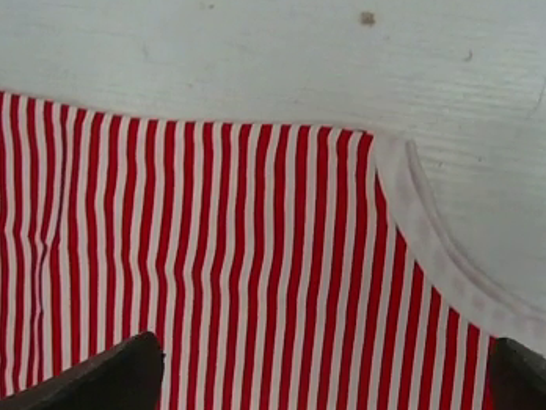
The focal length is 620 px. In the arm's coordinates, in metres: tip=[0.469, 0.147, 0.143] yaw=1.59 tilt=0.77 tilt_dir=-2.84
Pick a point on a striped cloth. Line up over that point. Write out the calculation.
Striped cloth: at (25, 231)
Where the gripper would land: (408, 281)
Offset right in the picture ≈ -0.196 m
Offset up in the picture ≈ 0.016 m
Picture right, in the arm's axes = (cos(yaw), sin(yaw)) = (cos(1.59), sin(1.59)) = (-0.019, 1.000)
Picture up, in the arm's axes = (-sin(yaw), cos(yaw)) = (-1.000, -0.019)
Move = offset right × picture right + offset up × picture up = -0.196 × (-0.019, 1.000) + 0.016 × (-1.000, -0.019) = (-0.012, -0.196) m
Goal = tip + move = (0.469, 0.147) + (-0.012, -0.196) = (0.457, -0.049) m
Distance to move = √((-0.012)² + (-0.196)²) = 0.196 m
Already lined up (within 0.02 m)? 0.196 ≥ 0.02, so no
